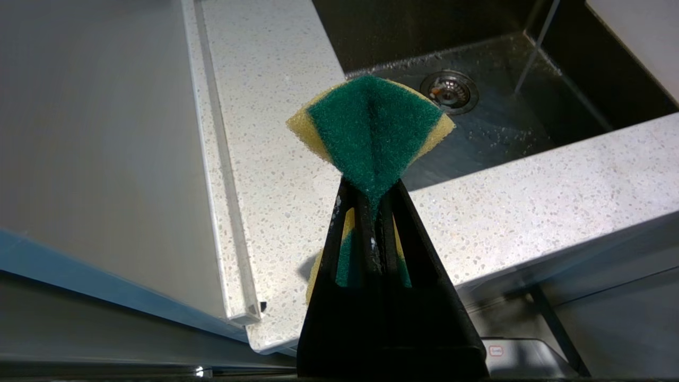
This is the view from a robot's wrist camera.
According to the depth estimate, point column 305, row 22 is 45.9 cm from the camera.
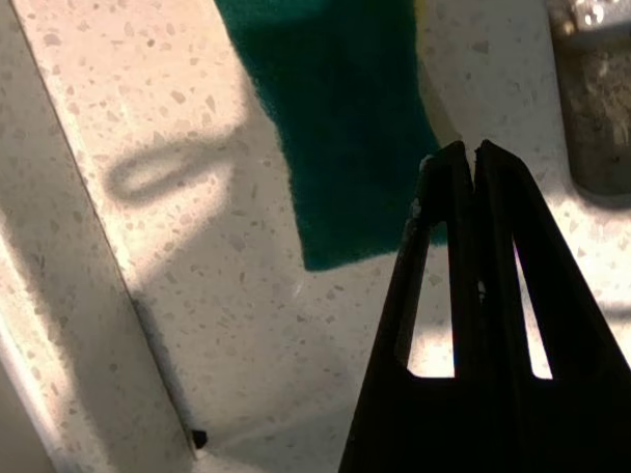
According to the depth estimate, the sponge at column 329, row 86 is 18.1 cm from the camera.
